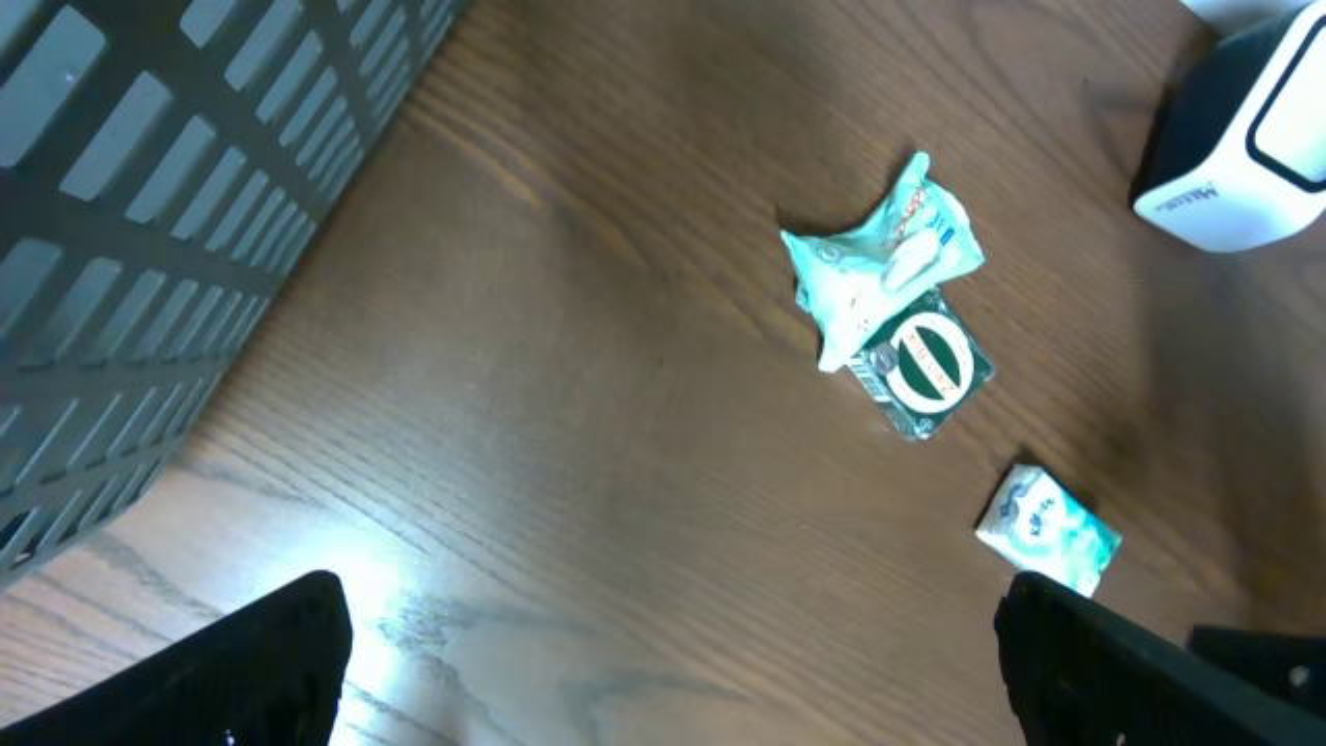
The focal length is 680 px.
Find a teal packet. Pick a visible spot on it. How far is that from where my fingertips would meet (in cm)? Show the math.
Where the fingertips would meet: pixel (662, 613), depth ≈ 9.5 cm
Teal packet: pixel (867, 268), depth ≈ 35.1 cm
Forward = object depth - fingertip depth = 35.1 - 9.5 = 25.6 cm
Right of the fingertips ≈ 10.4 cm
Down from the fingertips ≈ -8.9 cm
Straight-line distance = sqrt(forward^2 + right^2 + down^2) = sqrt(25.6^2 + 10.4^2 + (-8.9)^2) = 29.0 cm
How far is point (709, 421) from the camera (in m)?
0.370
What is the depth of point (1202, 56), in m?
0.456
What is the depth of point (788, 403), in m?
0.381
